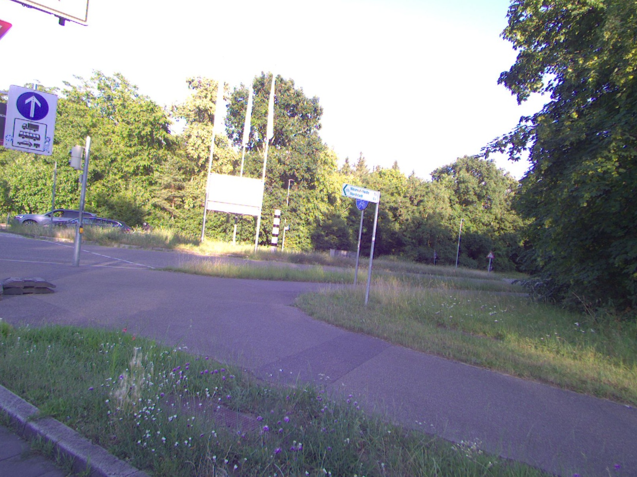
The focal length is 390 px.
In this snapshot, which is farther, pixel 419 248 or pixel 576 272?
pixel 419 248

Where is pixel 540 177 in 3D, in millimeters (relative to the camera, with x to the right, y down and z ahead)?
(5127, -1355, 9284)

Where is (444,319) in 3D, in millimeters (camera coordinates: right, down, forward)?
(2557, 1599, 8058)

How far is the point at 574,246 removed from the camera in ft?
31.7

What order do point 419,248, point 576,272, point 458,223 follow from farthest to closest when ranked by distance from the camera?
point 458,223
point 419,248
point 576,272

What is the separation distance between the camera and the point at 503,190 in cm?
7705

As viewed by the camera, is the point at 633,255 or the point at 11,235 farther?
the point at 11,235

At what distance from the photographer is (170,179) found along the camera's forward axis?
44.2 meters

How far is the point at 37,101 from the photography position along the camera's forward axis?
5790 millimetres

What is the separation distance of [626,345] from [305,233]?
1727 inches

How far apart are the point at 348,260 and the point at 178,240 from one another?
439 inches

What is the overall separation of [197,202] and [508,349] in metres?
42.1

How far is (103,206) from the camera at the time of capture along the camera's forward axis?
39.4m

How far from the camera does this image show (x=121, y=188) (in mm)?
40987

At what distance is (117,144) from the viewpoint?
174 feet

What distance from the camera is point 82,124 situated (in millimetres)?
49922

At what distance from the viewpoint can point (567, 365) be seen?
5677 millimetres

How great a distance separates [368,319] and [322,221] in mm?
47809

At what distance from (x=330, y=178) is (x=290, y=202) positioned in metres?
8.77

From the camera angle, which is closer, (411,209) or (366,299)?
(366,299)

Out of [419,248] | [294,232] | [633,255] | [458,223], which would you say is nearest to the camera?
[633,255]

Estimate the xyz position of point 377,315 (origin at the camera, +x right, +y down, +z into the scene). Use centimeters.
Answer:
(119, 150, 799)

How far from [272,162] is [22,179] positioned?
24.8m
